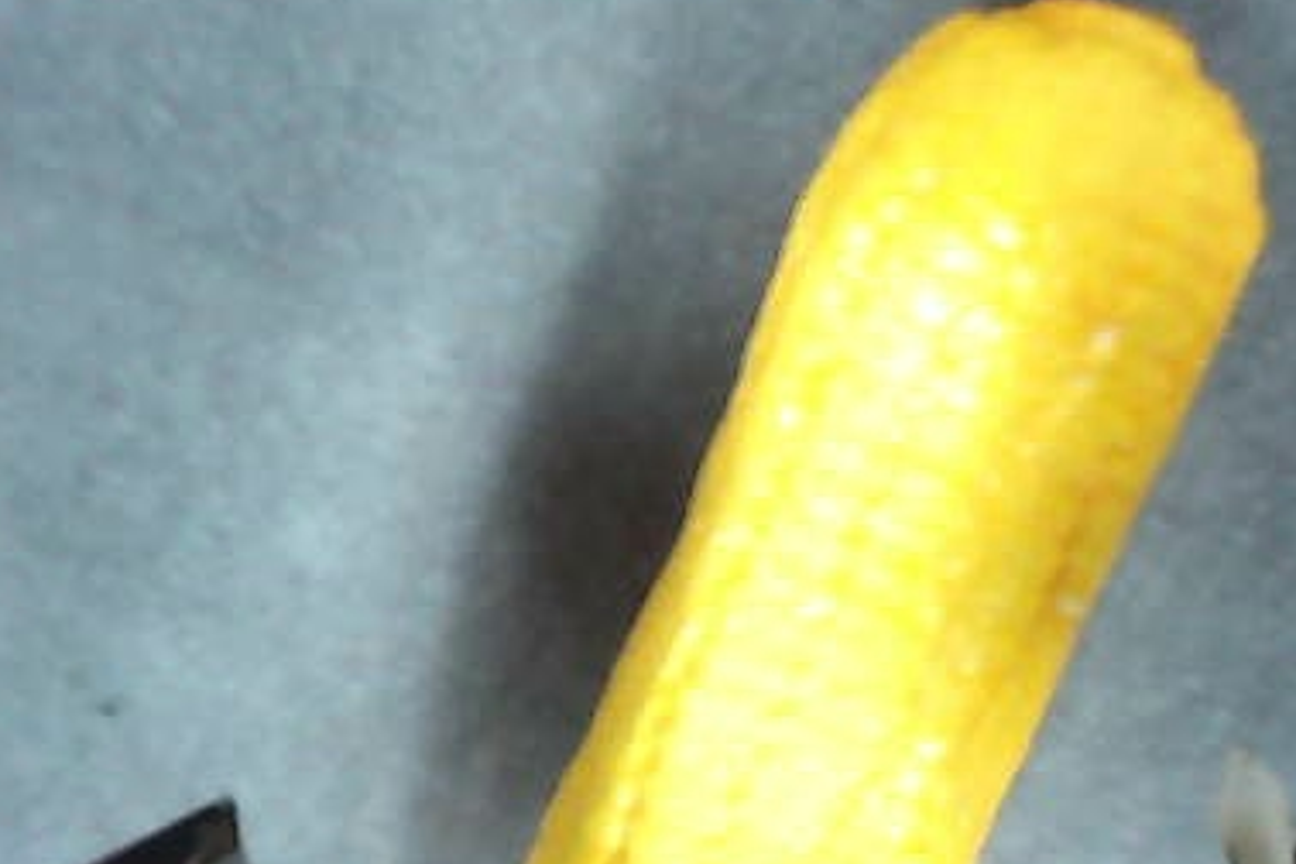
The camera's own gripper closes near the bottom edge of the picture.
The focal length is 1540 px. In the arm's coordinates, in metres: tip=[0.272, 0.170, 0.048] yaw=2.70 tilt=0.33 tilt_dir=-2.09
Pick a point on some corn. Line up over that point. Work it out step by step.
Corn: at (1020, 252)
Where the gripper would land: (751, 833)
Error right in the image ≈ 0.022 m
Error up in the image ≈ 0.051 m
Image right, in the arm's axes = (cos(yaw), sin(yaw)) = (cos(2.70), sin(2.70)) = (-0.904, 0.427)
Image up, in the arm's axes = (-sin(yaw), cos(yaw)) = (-0.427, -0.904)
Move = error right × image right + error up × image up = 0.022 × (-0.904, 0.427) + 0.051 × (-0.427, -0.904) = (-0.042, -0.037) m
Goal = tip + move = (0.272, 0.170) + (-0.042, -0.037) = (0.230, 0.133) m
Length of the move = √((-0.042)² + (-0.037)²) = 0.056 m
Lined up to begin with (within 0.02 m)? 0.056 ≥ 0.02, so no
